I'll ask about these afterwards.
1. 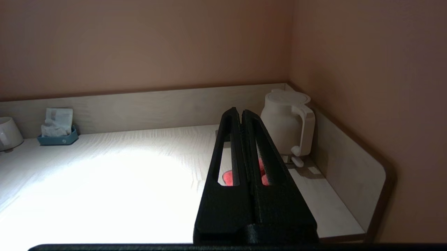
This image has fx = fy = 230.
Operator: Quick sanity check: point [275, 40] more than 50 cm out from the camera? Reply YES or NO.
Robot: YES
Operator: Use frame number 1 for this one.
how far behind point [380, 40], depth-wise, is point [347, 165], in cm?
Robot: 9.6 cm
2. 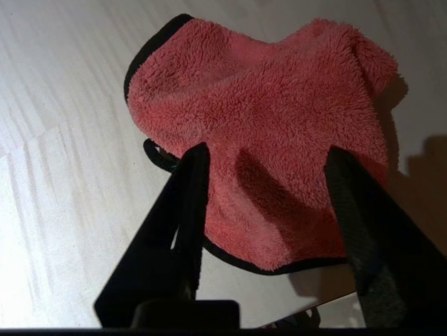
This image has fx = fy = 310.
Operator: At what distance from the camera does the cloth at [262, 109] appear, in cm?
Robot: 16.6 cm
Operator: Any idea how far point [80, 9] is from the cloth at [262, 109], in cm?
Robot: 21.6 cm
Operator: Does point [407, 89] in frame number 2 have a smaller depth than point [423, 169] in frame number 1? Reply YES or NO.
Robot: YES
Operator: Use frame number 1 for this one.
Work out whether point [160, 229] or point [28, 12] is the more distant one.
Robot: point [28, 12]
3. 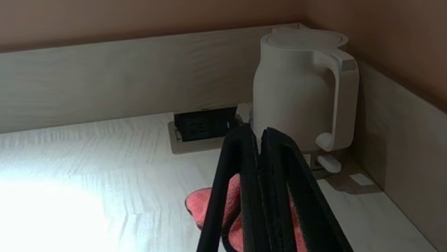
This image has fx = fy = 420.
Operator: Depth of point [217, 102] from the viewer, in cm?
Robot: 88.0 cm
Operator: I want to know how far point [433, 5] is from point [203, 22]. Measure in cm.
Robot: 45.3 cm
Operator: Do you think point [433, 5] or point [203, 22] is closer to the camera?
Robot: point [433, 5]
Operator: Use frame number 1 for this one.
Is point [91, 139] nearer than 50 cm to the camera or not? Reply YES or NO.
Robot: NO
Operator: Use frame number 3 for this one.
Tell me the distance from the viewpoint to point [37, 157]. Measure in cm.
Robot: 73.4 cm
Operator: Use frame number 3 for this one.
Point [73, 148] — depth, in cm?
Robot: 75.7 cm
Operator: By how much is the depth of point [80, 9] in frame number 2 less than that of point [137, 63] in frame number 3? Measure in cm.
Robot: 54.0 cm
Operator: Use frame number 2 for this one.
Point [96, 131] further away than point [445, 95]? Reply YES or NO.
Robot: YES
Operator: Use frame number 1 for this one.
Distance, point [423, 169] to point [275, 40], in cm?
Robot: 59.4 cm
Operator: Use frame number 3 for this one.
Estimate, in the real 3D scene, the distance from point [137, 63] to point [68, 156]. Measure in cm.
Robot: 21.9 cm
